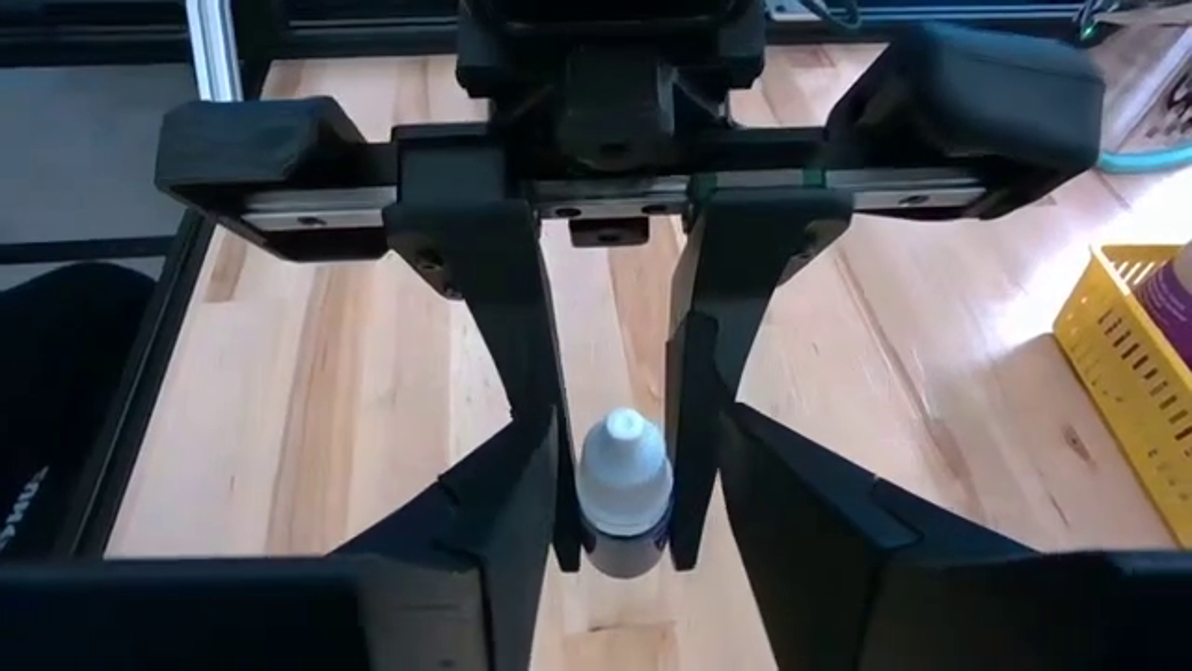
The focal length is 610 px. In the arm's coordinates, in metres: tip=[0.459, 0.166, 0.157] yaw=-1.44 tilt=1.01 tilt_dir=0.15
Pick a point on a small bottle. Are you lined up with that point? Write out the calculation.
Small bottle: at (623, 478)
Spot straight below the gripper: (651, 437)
Offset right in the picture: about -0.005 m
Offset up in the picture: about -0.007 m
Picture right, in the arm's axes = (cos(yaw), sin(yaw)) = (cos(-1.44), sin(-1.44)) = (0.130, -0.991)
Picture up, in the arm's axes = (-sin(yaw), cos(yaw)) = (0.991, 0.130)
Move = offset right * picture right + offset up * picture up = -0.005 * (0.130, -0.991) + (-0.007) * (0.991, 0.130) = (-0.008, 0.004) m
New position = tip + move = (0.459, 0.166) + (-0.008, 0.004) = (0.451, 0.170) m
Distance to move = sqrt((-0.008)^2 + 0.004^2) = 0.009 m
Lined up (within 0.02 m)? 0.009 < 0.02, so yes
